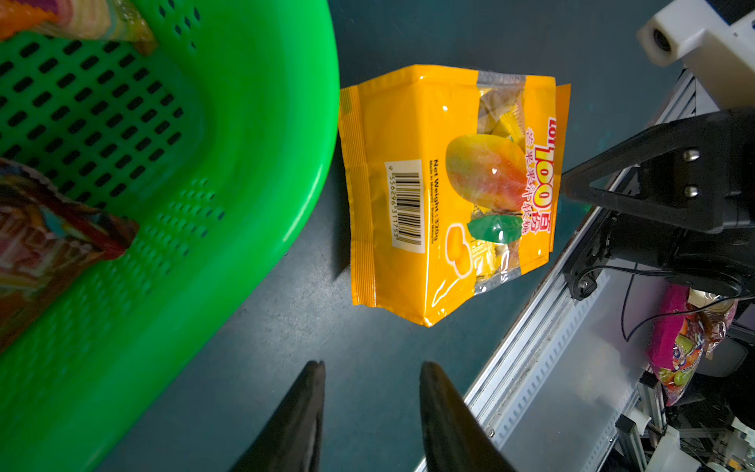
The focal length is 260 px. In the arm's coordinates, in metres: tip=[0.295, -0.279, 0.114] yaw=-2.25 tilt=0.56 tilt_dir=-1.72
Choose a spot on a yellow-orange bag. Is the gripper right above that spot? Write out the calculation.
Yellow-orange bag: at (452, 138)
Going straight down, the gripper lands at: (303, 280)
Error right in the image ≈ 0.062 m
Error up in the image ≈ 0.084 m
Image right, in the arm's axes = (cos(yaw), sin(yaw)) = (cos(-2.25), sin(-2.25)) = (-0.628, -0.778)
Image up, in the arm's axes = (-sin(yaw), cos(yaw)) = (0.778, -0.628)
Move = error right × image right + error up × image up = 0.062 × (-0.628, -0.778) + 0.084 × (0.778, -0.628) = (0.026, -0.101) m
Target = tip + move = (0.295, -0.279) + (0.026, -0.101) = (0.321, -0.380) m
Length of the move = √(0.026² + (-0.101)²) = 0.104 m
Lined up (within 0.02 m)? 0.104 ≥ 0.02, so no
